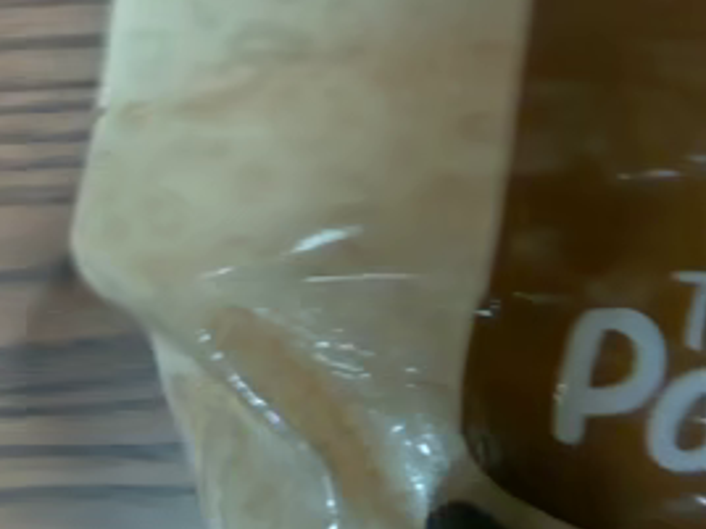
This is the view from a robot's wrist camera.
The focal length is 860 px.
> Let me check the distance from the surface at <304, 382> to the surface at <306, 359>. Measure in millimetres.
3mm
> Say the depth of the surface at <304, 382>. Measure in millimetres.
110mm
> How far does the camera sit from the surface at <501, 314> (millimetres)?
108mm
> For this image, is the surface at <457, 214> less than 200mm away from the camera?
Yes
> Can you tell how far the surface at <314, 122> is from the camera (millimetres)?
103mm
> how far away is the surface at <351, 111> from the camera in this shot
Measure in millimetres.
102mm
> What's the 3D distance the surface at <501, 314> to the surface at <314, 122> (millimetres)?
32mm
